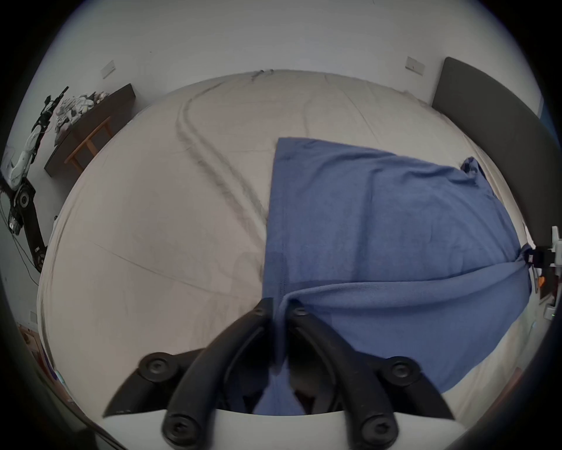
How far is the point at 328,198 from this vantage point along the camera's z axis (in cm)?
20.2

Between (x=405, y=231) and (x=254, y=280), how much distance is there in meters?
0.191

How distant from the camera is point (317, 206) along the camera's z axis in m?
0.196

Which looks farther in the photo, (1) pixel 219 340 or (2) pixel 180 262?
(2) pixel 180 262

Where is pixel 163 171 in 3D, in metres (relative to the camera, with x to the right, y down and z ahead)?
(-0.204, -0.095, 0.233)

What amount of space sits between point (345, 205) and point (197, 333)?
0.211 m

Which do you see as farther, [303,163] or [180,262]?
[303,163]

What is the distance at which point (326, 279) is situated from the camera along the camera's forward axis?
150mm

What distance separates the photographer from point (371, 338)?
0.122 m

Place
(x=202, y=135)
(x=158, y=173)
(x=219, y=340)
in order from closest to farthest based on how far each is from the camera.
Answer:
(x=219, y=340), (x=158, y=173), (x=202, y=135)

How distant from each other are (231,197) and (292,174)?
90 mm

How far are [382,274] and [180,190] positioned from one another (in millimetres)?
275

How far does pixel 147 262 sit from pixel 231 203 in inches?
4.93

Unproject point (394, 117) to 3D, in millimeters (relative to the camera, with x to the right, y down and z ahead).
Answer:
(348, -334, 361)

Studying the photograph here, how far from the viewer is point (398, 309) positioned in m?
0.132

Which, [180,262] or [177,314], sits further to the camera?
[180,262]

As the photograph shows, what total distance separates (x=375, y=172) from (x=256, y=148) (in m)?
0.191

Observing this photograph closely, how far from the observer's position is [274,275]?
14.8cm

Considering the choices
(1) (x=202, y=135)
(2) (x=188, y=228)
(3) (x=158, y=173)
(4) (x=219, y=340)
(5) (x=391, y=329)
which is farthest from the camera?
(1) (x=202, y=135)

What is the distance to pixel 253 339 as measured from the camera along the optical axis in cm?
6.9

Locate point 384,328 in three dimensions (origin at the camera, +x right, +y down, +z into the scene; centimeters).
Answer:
(10.3, 10.3, 12.5)

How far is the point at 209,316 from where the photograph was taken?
0.126 m

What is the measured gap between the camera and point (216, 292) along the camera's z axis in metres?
0.137
